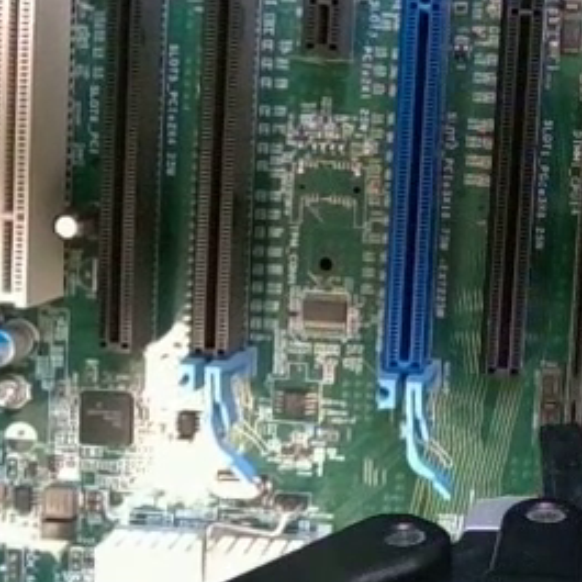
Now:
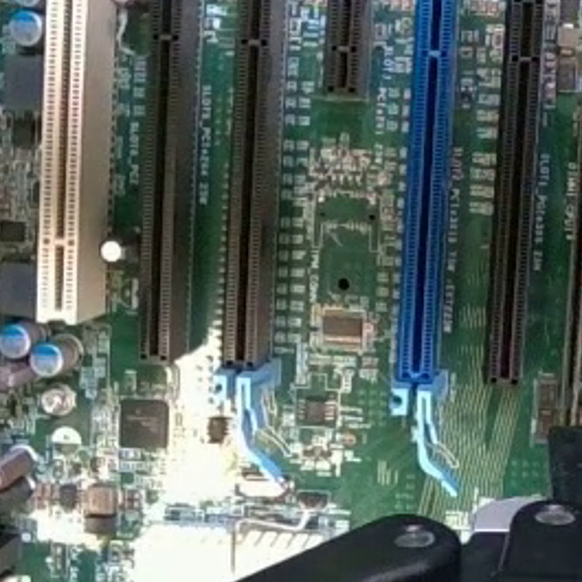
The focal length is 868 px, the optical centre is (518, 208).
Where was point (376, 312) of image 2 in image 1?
[362, 296]
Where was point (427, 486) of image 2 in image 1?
[418, 486]
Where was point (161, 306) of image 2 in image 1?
[122, 288]
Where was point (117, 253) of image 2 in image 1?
[72, 229]
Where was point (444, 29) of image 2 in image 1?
out of view
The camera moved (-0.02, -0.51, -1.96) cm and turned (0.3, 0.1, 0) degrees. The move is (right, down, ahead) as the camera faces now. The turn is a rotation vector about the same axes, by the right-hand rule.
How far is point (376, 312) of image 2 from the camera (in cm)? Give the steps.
Match in image 1: (362, 296)
Lens distortion: small
Without the rotation = (362, 296) rotated by (-0.3, -0.1, 0) degrees = (360, 301)
Disparity in x = 360 - 376 = -16 px
Pixels from centre = 360 - 518 = -158 px
Depth = (focal length × move right - pixels from centre × move ahead) / disparity = (868 × (-0.02) - (-158) × (-1.96)) / (-16) = (-17.36 - 309.68) / (-16) = -327.04 / (-16) = 20.4 cm
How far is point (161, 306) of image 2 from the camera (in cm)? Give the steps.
Match in image 1: (122, 288)
Lens distortion: small
Without the rotation = (122, 288) rotated by (-0.3, -0.1, 0) degrees = (120, 293)
Disparity in x = 120 - 161 = -41 px
Pixels from centre = 120 - 518 = -398 px
Depth = (focal length × move right - pixels from centre × move ahead) / disparity = (868 × (-0.02) - (-398) × (-1.96)) / (-41) = (-17.36 - 780.08) / (-41) = -797.44 / (-41) = 19.4 cm
